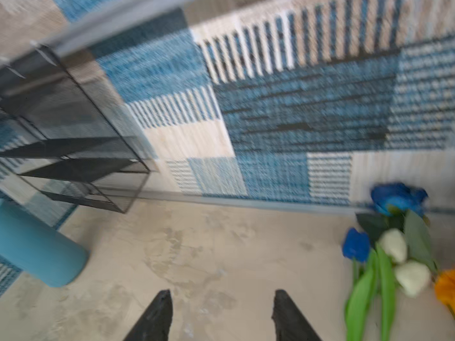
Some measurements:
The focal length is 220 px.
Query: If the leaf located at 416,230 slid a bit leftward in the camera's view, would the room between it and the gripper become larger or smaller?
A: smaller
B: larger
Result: A
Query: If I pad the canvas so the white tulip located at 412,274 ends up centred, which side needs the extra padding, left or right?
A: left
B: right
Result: B
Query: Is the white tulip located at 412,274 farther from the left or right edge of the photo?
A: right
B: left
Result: B
